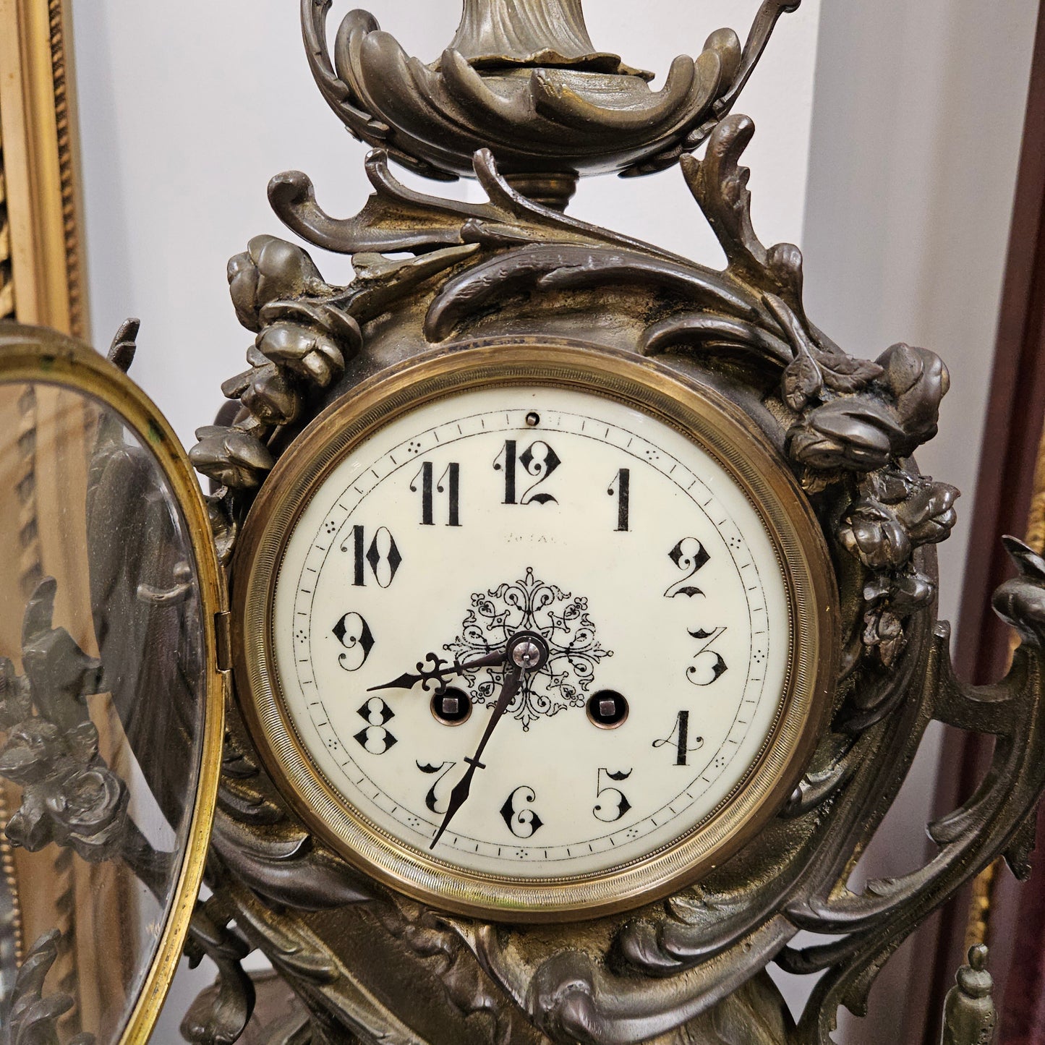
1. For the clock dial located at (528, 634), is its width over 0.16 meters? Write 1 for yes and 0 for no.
0
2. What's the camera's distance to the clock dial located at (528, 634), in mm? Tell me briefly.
The z-distance from the camera to the clock dial located at (528, 634) is 272 millimeters.
